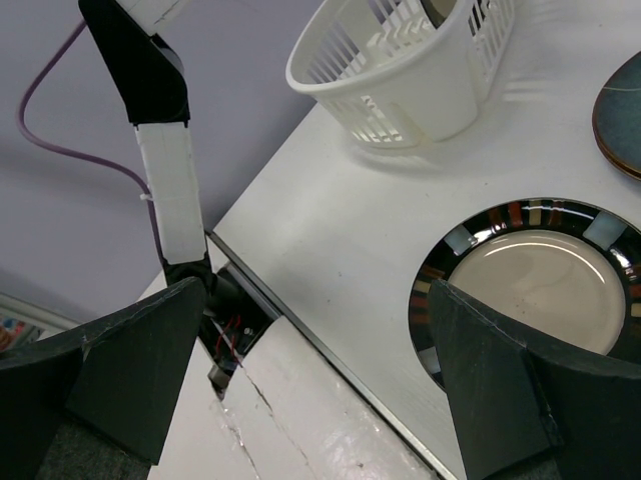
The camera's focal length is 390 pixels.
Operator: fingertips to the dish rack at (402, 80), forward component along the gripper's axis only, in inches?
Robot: About 13.9 in along the axis.
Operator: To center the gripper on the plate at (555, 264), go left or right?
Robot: Pretty sure it's right.
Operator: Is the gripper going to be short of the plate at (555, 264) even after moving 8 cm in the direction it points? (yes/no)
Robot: yes
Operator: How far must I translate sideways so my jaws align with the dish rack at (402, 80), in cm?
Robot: Best guess: 8.8 cm right.
